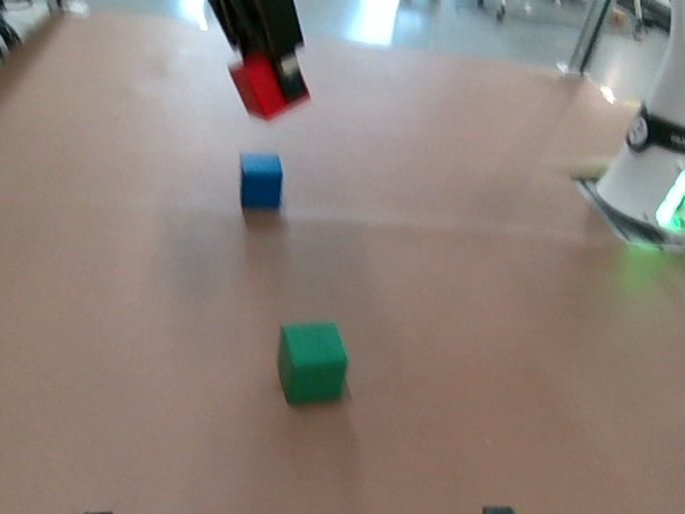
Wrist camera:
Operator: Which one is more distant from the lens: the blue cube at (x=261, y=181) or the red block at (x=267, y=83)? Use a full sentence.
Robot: Of the pair the blue cube at (x=261, y=181) and the red block at (x=267, y=83), the one farther out is the blue cube.
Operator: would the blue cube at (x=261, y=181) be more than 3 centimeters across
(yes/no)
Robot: yes
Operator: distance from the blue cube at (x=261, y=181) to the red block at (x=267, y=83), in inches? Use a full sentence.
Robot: In the real scene, the blue cube at (x=261, y=181) and the red block at (x=267, y=83) are separated by 8.4 inches, point to point.
